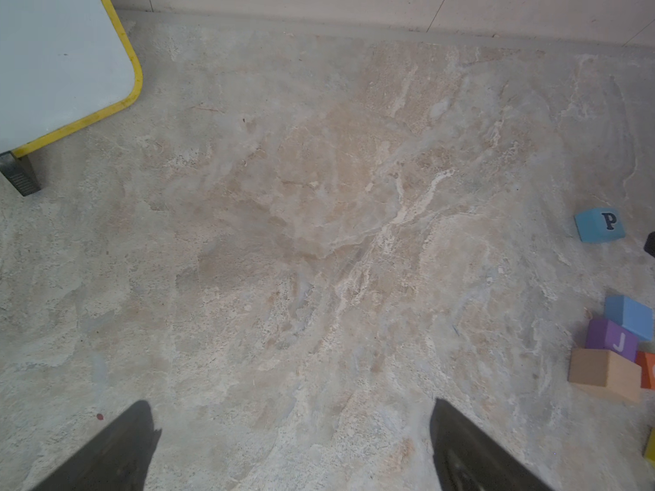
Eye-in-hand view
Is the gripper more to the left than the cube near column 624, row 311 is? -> yes
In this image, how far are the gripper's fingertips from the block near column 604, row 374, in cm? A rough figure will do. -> 28 cm
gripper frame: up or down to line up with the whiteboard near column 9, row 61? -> up
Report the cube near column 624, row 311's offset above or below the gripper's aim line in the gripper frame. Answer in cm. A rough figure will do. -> down: 8 cm
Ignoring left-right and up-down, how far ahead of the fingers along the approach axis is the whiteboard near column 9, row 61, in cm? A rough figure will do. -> 16 cm
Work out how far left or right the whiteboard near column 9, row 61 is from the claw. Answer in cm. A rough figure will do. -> left: 18 cm
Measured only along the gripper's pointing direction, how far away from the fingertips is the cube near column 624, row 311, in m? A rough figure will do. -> 0.14 m
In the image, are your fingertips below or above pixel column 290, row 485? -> above
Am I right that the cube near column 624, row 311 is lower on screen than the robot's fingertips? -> no
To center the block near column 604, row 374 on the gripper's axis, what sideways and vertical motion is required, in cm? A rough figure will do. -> right: 24 cm and down: 10 cm
